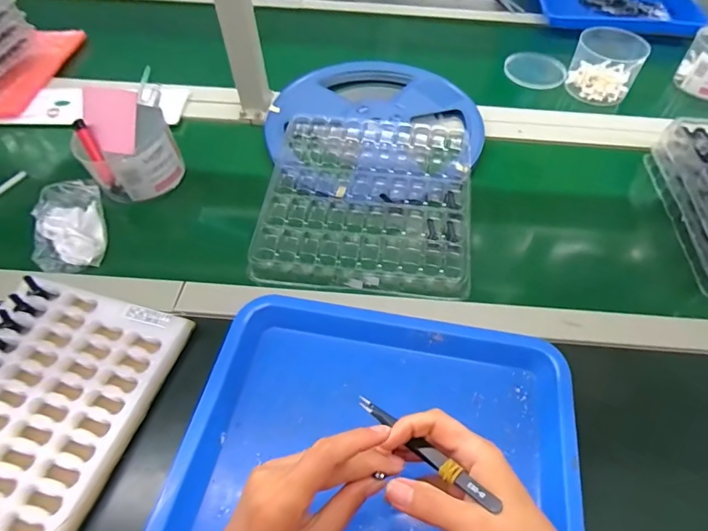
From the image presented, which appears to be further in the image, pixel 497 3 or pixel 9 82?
pixel 497 3

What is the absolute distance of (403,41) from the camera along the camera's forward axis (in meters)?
1.08

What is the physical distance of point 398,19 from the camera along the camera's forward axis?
1042 millimetres

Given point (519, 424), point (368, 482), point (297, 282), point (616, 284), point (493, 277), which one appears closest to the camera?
point (368, 482)

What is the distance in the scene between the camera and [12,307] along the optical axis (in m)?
0.47

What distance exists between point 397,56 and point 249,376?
96.3cm

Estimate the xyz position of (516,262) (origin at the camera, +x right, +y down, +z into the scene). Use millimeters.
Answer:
(395, -7, 1024)

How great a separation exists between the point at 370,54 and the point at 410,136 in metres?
0.61

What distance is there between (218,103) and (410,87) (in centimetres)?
32.5

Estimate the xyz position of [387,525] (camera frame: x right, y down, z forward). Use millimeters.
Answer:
(29, 215, 360)

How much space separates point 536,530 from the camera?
25.6 centimetres

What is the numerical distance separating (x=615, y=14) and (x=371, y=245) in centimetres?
81.0

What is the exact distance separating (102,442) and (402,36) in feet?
3.42

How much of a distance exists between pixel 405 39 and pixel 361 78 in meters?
0.46

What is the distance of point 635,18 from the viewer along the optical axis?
2.816 feet

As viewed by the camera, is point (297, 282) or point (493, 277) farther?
point (493, 277)

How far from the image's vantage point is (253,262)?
518mm

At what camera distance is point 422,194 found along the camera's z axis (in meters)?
0.56

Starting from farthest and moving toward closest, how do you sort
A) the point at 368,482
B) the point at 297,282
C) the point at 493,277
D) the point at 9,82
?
the point at 493,277
the point at 9,82
the point at 297,282
the point at 368,482

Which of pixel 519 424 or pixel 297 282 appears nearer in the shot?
pixel 519 424

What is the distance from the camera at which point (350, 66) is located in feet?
2.40

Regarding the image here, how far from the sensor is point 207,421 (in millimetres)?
399

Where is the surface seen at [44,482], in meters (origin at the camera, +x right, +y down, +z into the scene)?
(-0.247, 0.175, 0.374)
